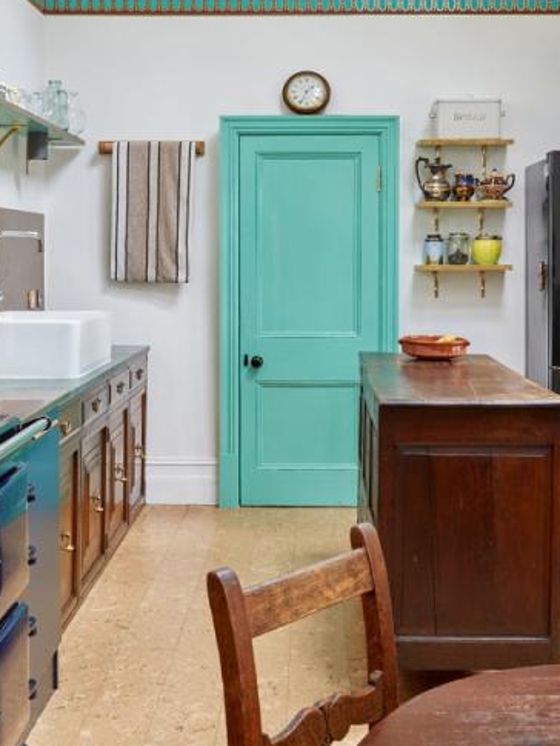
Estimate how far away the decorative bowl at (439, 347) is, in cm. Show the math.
Edges: (399, 345), (469, 347)
True size ~ 30.9 cm
Size in pixels = sqrt((469 - 399)**2 + (347 - 345)**2) = 70 px
Focal length ~ 940 px
Distance = focal length * true size / size in pixels = 940 * 30.9 / 70 = 414.9 cm
